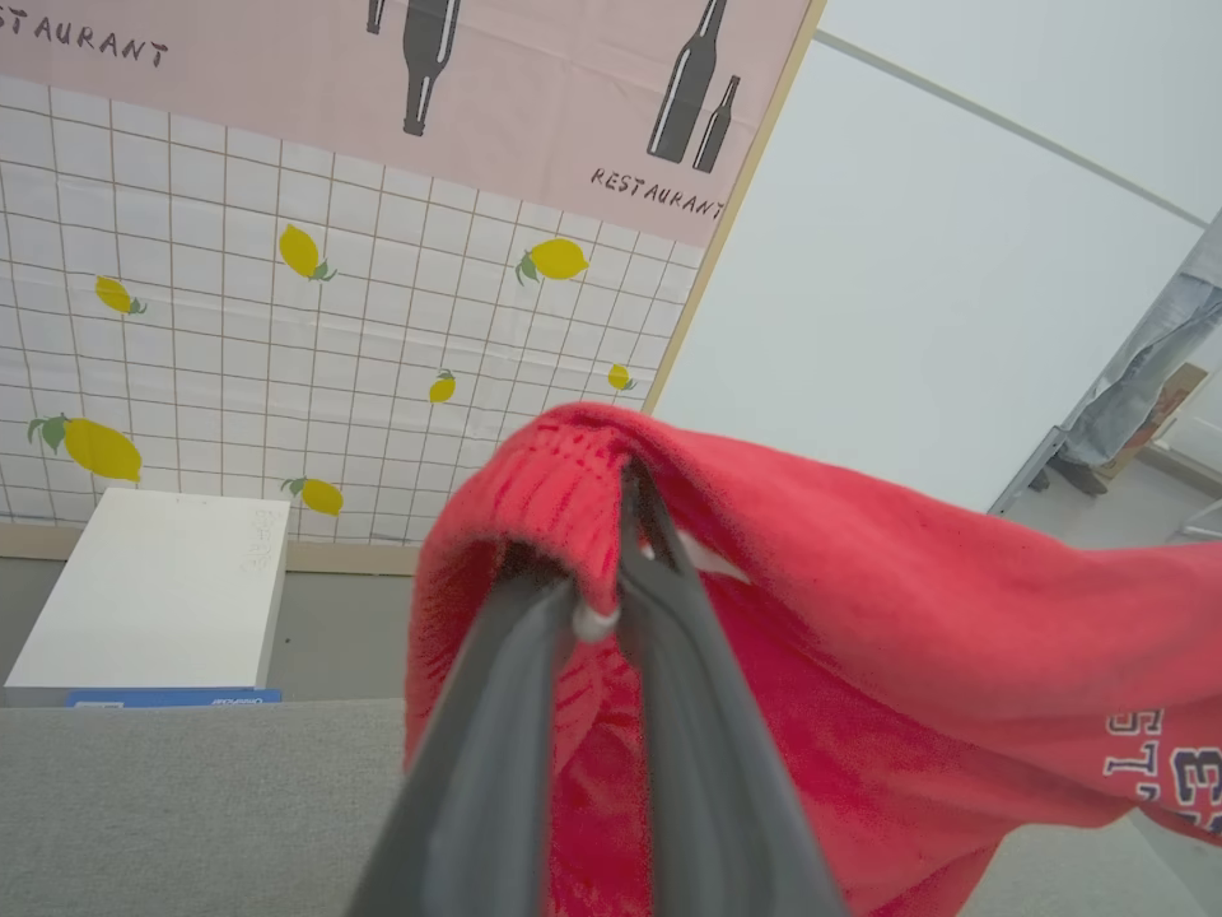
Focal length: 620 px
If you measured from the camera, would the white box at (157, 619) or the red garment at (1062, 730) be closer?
That would be the red garment.

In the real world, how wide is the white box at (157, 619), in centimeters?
I'd put it at 23 cm.

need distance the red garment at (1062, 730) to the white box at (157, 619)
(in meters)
About 0.76 m apart.

